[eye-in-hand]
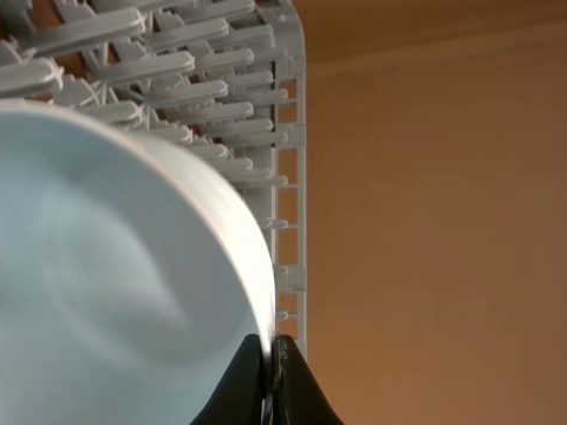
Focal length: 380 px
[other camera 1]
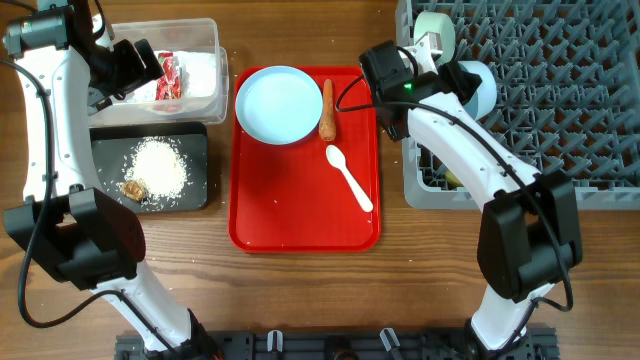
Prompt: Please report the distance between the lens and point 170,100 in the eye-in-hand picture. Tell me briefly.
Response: 34.4 cm or so.

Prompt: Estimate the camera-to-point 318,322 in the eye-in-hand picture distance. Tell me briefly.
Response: The camera is 64.8 cm from point 318,322 in the eye-in-hand picture.

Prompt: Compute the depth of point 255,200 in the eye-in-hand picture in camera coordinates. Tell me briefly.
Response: 51.0 cm from the camera.

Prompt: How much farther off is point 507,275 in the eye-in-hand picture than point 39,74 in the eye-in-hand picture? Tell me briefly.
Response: by 41.7 cm

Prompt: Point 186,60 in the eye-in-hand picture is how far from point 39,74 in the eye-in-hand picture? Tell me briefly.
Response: Around 12.0 cm, point to point.

